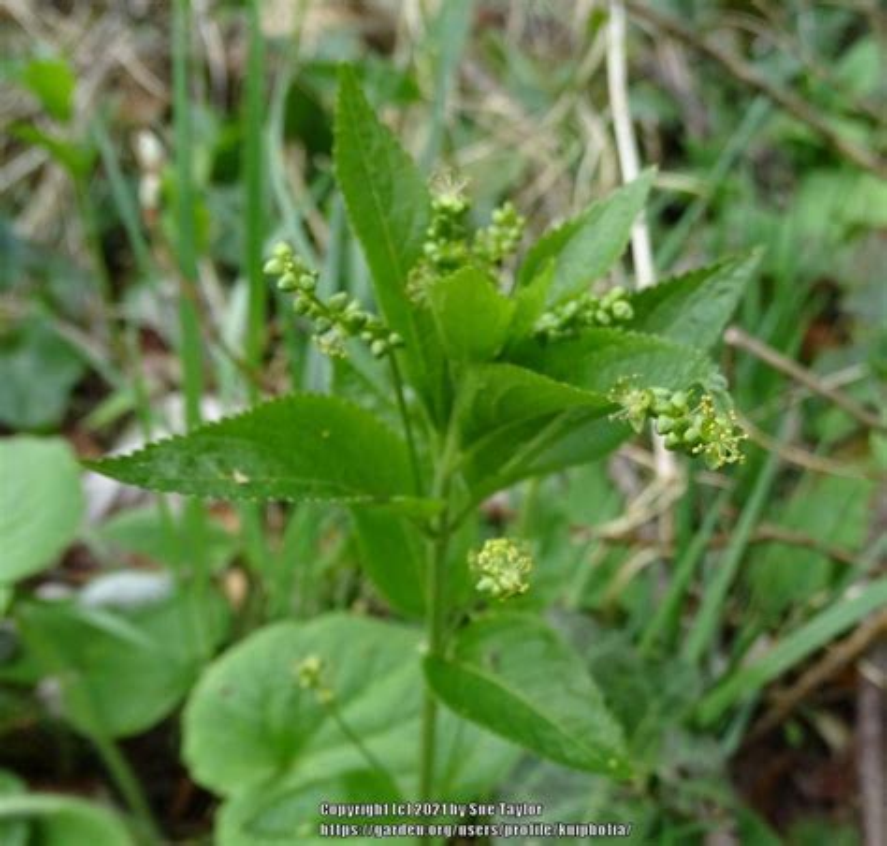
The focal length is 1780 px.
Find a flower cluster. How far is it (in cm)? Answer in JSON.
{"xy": [328, 311], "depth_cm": 35.6}
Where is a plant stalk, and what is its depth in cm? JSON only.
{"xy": [438, 603], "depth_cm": 40.7}
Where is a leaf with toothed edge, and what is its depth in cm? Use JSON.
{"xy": [279, 457], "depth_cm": 36.5}
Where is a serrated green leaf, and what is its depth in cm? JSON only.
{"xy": [386, 221], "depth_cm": 37.3}
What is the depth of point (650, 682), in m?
0.52
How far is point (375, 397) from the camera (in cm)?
41.3
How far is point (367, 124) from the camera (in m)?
0.37
